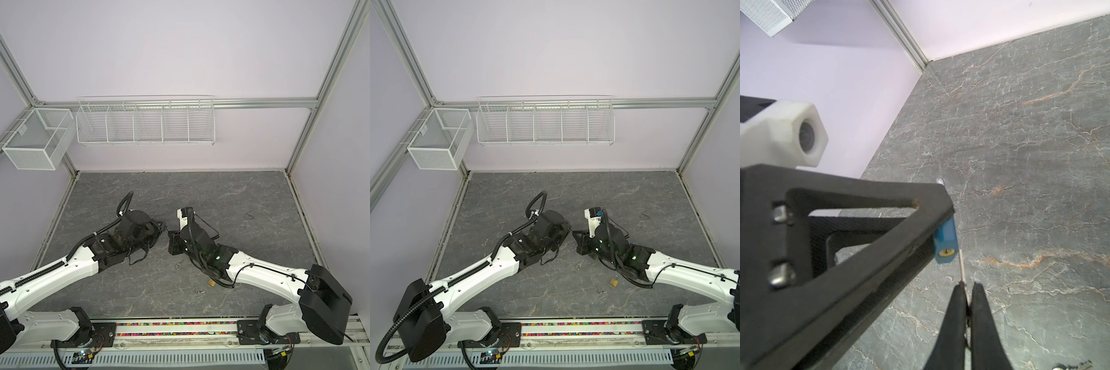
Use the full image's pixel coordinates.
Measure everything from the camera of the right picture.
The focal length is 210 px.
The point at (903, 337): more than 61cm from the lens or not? Nope.
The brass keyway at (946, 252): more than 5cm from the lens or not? Yep.
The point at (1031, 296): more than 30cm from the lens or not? Nope.
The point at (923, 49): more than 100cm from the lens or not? Nope.
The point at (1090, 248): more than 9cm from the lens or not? Yep.
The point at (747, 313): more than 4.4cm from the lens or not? Yep.
